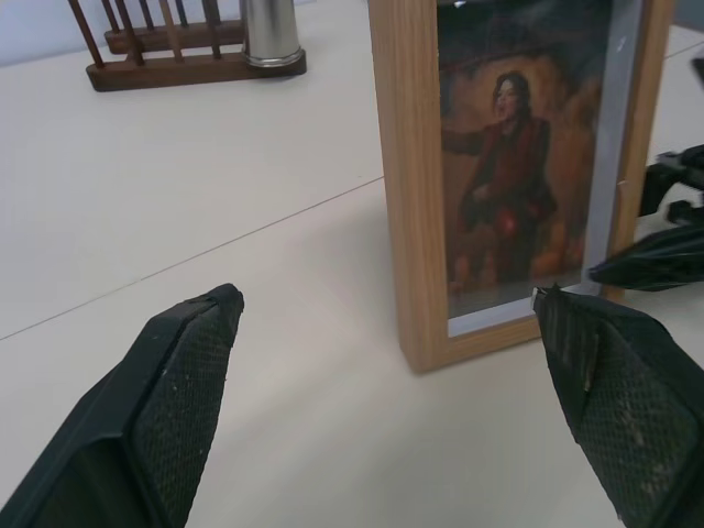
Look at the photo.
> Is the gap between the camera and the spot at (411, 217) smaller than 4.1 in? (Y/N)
N
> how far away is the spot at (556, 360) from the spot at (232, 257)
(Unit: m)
Roughly 0.219 m
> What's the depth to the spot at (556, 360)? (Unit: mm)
Roughly 93 mm
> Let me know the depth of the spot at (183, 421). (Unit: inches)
Roughly 2.8 in
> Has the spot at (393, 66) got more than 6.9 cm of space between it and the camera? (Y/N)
Y
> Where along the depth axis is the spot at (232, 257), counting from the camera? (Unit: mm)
Roughly 275 mm
